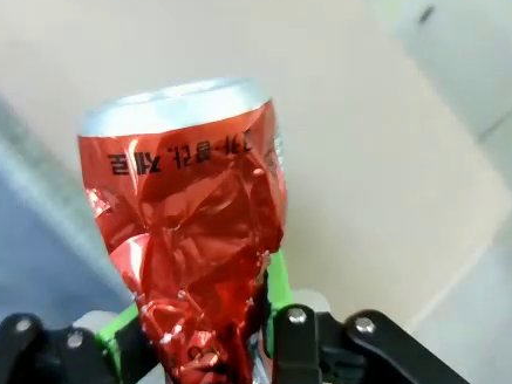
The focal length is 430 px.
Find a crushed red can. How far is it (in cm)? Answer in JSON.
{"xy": [183, 176], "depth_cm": 9.6}
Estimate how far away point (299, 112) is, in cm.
32.3
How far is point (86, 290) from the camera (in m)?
0.312
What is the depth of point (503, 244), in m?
1.203
